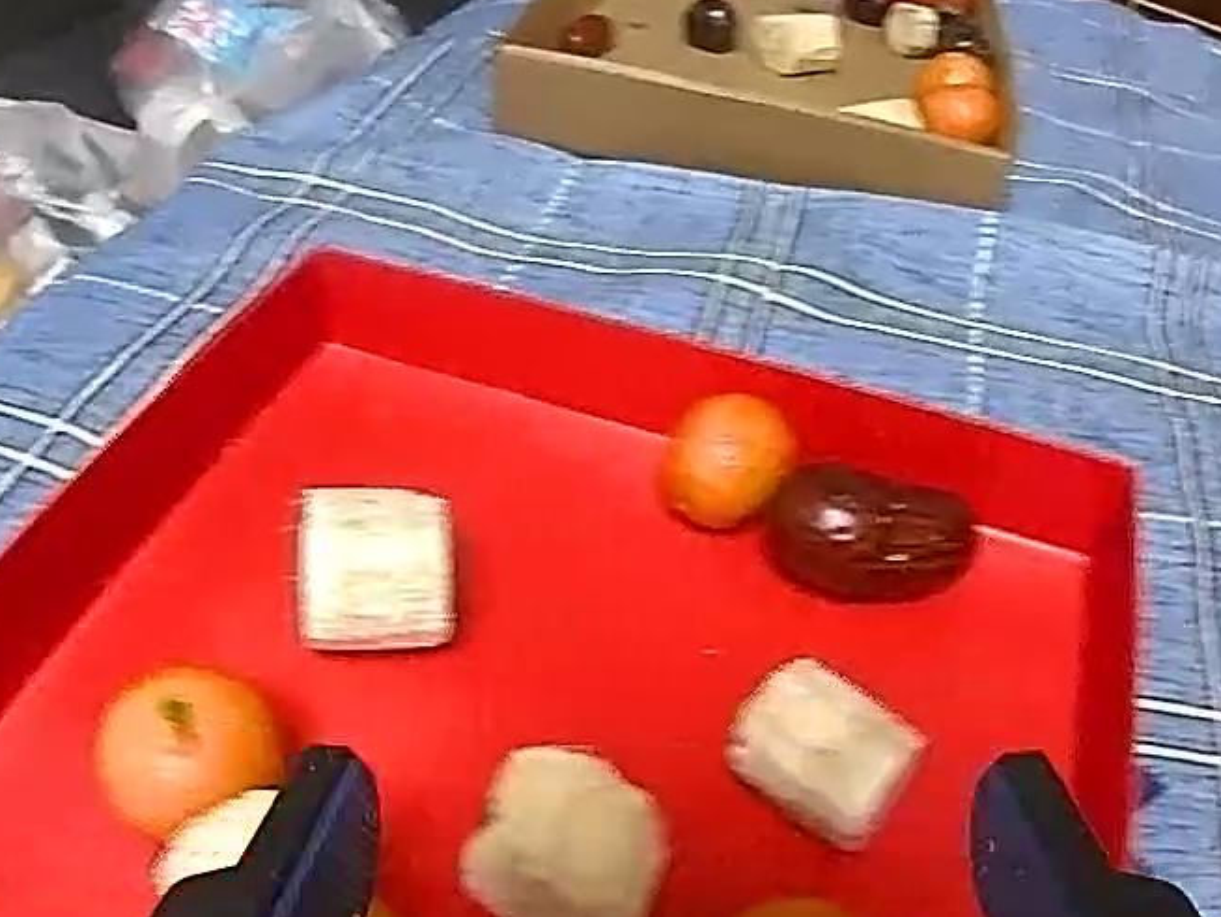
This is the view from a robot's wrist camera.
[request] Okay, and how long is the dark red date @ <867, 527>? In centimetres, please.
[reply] I make the dark red date @ <867, 527> about 5.0 cm.
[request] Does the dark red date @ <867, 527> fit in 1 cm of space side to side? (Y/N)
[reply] N
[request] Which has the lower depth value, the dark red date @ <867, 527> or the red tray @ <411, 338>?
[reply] The dark red date is nearer.
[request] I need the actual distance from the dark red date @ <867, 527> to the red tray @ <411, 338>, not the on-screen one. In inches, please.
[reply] Estimated: 5.5 in.
